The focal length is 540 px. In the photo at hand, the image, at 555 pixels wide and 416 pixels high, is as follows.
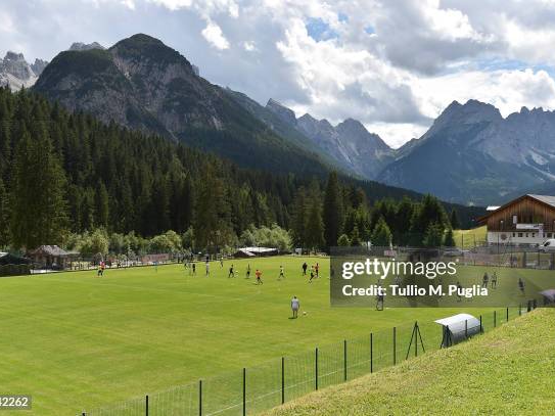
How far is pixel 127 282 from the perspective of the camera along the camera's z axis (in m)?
61.4

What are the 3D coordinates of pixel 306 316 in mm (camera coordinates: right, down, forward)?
(1949, 7394, 36950)

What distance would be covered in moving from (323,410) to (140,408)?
6229mm

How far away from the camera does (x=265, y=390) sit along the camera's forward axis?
66.3 feet

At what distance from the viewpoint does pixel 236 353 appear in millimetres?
26221

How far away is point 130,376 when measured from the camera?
22240mm

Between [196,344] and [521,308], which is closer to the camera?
[196,344]

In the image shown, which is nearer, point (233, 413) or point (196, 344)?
point (233, 413)

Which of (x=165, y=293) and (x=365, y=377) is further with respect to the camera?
(x=165, y=293)

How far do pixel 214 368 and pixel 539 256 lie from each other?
6091 centimetres

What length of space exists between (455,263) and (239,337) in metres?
54.1

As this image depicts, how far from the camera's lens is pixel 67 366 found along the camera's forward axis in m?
23.8

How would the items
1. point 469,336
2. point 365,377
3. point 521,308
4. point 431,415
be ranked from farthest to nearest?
1. point 521,308
2. point 469,336
3. point 365,377
4. point 431,415

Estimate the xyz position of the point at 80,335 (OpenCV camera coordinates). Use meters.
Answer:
(-11.13, 7.21, 30.47)

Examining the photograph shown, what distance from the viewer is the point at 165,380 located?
21657 millimetres

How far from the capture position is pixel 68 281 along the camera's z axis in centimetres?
6343

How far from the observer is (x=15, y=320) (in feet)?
117

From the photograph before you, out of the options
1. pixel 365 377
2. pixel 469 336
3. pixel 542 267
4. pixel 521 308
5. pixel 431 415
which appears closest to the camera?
pixel 431 415

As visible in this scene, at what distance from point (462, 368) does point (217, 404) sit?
928 centimetres

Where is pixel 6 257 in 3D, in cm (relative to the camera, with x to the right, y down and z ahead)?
(-3738, 678, 7450)

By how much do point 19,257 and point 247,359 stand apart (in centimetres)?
6287

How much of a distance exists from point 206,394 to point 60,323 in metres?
18.4

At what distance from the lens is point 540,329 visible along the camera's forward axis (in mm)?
26867
